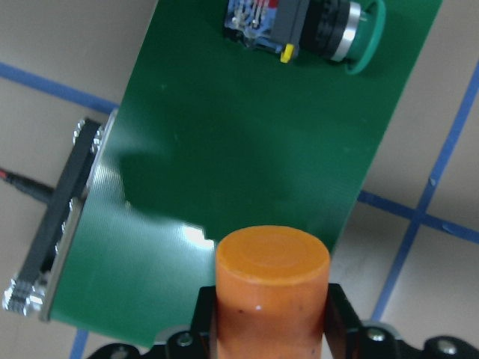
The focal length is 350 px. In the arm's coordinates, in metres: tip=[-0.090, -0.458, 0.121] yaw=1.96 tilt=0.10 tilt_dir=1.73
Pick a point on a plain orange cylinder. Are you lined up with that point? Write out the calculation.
Plain orange cylinder: pixel (272, 267)
Where the gripper would land: (253, 263)
Error right in the image ≈ -0.003 m
Error up in the image ≈ 0.028 m
Image right, in the arm's axes = (cos(yaw), sin(yaw)) = (cos(1.96), sin(1.96)) = (-0.379, 0.925)
Image up, in the arm's axes = (-sin(yaw), cos(yaw)) = (-0.925, -0.379)
Move = error right × image right + error up × image up = -0.003 × (-0.379, 0.925) + 0.028 × (-0.925, -0.379) = (-0.025, -0.013) m
Target = tip + move = (-0.090, -0.458) + (-0.025, -0.013) = (-0.115, -0.471) m
Distance to move = √((-0.025)² + (-0.013)²) = 0.028 m
Lined up (within 0.02 m)? 0.028 ≥ 0.02, so no
